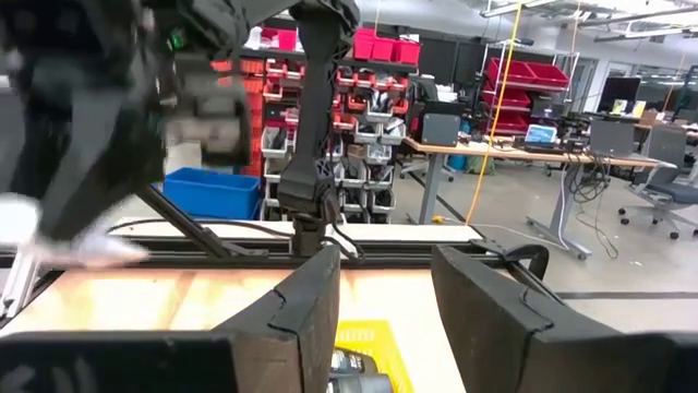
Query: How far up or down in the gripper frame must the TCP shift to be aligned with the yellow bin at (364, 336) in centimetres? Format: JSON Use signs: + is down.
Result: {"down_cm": 22.7}
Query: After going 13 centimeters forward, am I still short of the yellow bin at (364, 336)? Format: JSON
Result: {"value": true}
